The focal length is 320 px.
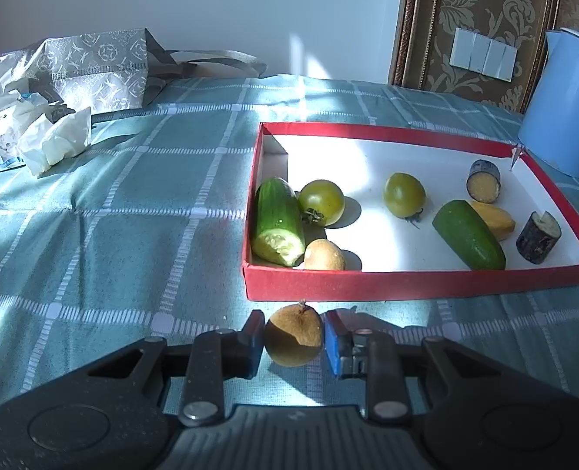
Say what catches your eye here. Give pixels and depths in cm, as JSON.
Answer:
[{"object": "small brown fruit", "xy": [293, 336], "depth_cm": 13.2}]

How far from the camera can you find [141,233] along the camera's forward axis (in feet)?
0.758

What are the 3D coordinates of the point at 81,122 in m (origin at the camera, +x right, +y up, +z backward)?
(-0.238, 0.129, -0.299)

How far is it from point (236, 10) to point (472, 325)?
697mm

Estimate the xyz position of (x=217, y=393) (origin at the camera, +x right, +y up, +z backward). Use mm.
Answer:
(-17, -36, -67)

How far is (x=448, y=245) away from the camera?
23.8 cm

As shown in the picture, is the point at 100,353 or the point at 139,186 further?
the point at 139,186

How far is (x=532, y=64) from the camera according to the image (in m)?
0.529

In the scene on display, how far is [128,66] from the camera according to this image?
1.216 feet

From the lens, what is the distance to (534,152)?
0.404 m

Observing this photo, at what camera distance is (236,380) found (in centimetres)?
15.9

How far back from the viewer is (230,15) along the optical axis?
22.44 inches

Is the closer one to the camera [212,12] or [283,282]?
[283,282]

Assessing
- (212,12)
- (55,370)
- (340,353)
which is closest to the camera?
(340,353)

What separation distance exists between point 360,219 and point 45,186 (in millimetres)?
326

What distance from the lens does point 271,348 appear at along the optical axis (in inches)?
5.28

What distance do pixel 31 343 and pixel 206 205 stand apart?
0.175 metres

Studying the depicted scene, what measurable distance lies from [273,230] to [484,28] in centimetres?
68.2
